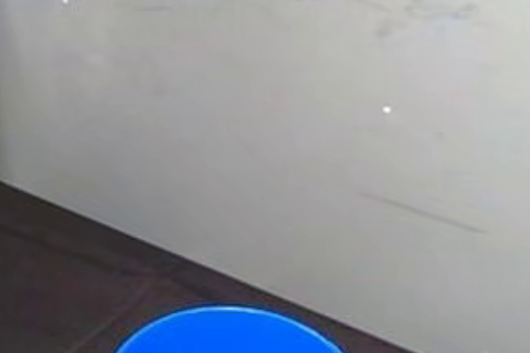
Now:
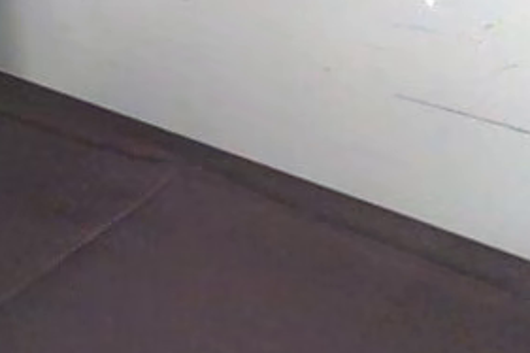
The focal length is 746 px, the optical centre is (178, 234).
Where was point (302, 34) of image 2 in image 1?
[269, 133]
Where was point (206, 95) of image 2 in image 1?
[179, 183]
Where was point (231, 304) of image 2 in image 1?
out of view
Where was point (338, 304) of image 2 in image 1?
out of view
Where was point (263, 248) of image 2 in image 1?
out of view
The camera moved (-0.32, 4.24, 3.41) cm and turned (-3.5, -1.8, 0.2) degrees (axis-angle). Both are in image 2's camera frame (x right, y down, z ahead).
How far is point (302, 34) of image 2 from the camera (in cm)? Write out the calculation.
Match in image 1: (269, 133)
Lens distortion: small
Corrected for the turn = (269, 133) rotated by (3.5, 1.8, -0.2) degrees = (294, 85)
Disparity in y = 85 - 34 = 51 px
Pixels from centre = 85 - 234 = -149 px
Depth = (focal length * move down - pixels from centre * move ahead) / disparity = (746 * 4.24 - (-149) * 3.41) / 51 = (3163.04 - (-508.09)) / 51 = 3671.13 / 51 = 72.0 cm
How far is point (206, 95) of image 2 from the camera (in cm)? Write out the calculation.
Match in image 1: (179, 183)
Lens distortion: small
Corrected for the turn = (179, 183) rotated by (3.5, 1.8, -0.2) degrees = (202, 137)
Disparity in y = 137 - 95 = 42 px
Pixels from centre = 137 - 234 = -97 px
Depth = (focal length * move down - pixels from centre * move ahead) / disparity = (746 * 4.24 - (-97) * 3.41) / 42 = (3163.04 - (-330.77)) / 42 = 3493.81 / 42 = 83.2 cm
